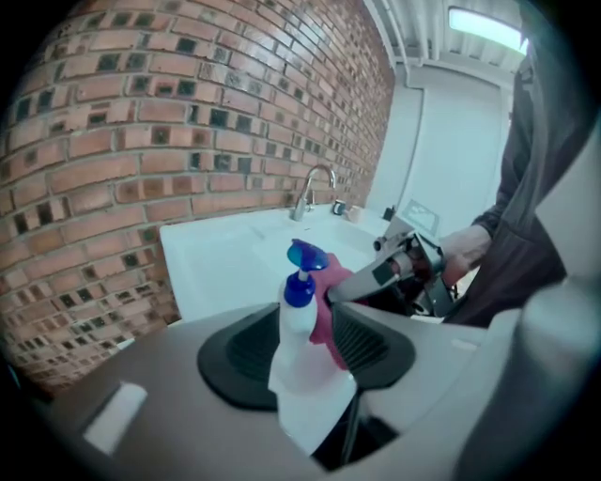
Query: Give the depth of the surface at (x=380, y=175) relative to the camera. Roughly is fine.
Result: ~1505 millimetres
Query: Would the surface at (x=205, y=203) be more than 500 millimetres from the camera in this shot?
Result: no
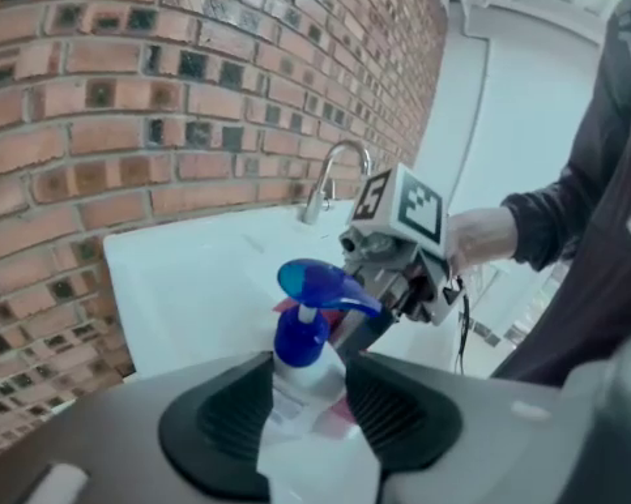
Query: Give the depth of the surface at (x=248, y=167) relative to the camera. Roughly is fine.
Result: ~418 millimetres
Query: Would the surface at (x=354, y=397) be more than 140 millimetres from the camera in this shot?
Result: no
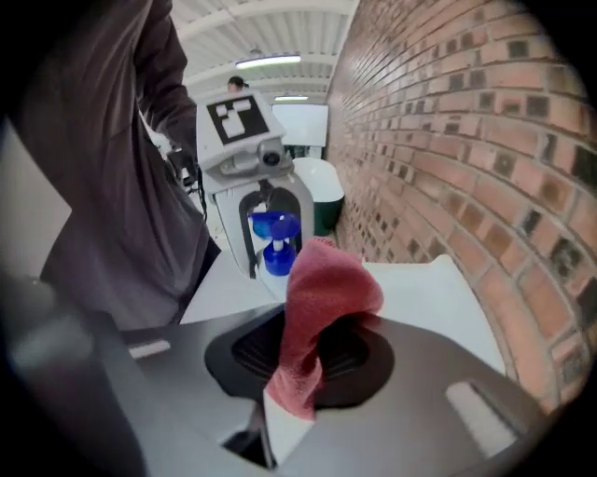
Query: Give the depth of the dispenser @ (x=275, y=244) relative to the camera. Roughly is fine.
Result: ~112 millimetres
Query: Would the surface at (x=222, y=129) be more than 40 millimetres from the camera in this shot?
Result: yes
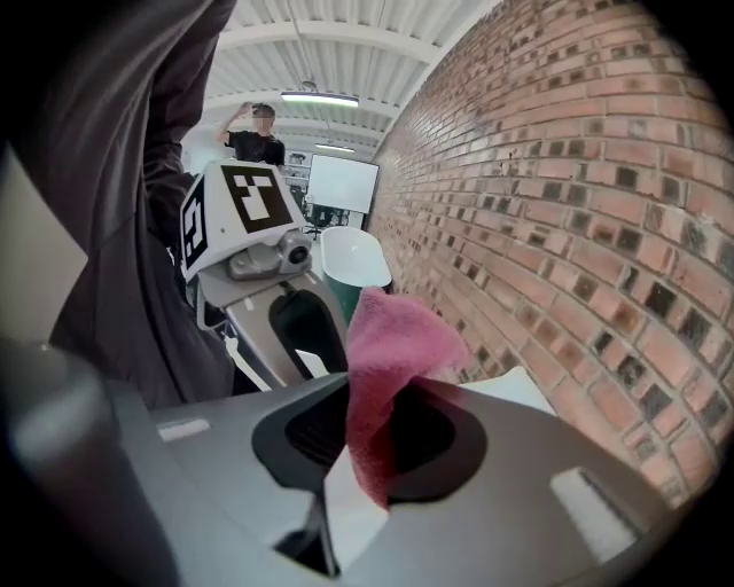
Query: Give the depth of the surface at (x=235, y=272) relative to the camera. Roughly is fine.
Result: ~99 millimetres
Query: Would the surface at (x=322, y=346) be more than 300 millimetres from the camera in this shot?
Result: no
